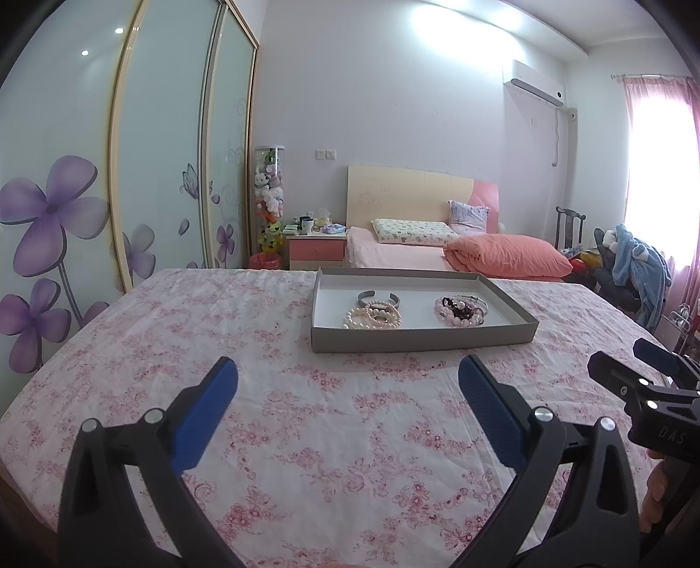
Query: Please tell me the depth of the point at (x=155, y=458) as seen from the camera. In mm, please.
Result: It's roughly 44 mm from the lens.
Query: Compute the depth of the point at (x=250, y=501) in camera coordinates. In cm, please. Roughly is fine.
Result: Somewhere near 14 cm.
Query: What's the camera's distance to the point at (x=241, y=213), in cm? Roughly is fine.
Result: 209 cm from the camera.
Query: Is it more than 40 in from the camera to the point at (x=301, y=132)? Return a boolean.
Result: true
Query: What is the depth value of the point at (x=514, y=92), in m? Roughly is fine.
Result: Depth: 1.88 m.
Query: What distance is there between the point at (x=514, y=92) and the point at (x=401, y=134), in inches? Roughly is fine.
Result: Somewhere around 59 in.
